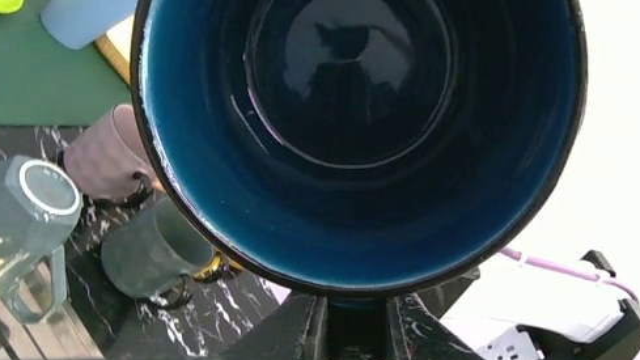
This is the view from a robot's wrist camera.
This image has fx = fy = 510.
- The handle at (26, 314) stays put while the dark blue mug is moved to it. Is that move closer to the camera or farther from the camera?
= farther
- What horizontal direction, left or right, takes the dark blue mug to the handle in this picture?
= left
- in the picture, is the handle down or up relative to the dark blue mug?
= down
